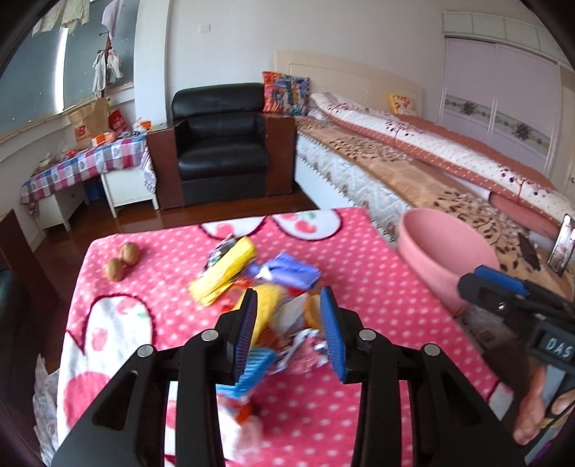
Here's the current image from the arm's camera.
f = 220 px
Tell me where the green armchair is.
The armchair isn't green but black, and it stands at the back of the room, to the left of the bed.
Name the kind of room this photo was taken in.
A bedroom
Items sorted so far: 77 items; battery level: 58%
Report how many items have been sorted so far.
So far, 77 items have been sorted.
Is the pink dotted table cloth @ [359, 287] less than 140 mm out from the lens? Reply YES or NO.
NO
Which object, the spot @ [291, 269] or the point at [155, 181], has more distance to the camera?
the point at [155, 181]
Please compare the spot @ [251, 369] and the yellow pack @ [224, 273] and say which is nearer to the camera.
the spot @ [251, 369]
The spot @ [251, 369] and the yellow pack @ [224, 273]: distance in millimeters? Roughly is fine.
120 mm
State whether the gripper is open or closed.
The gripper is open, with its black fingers spread apart.
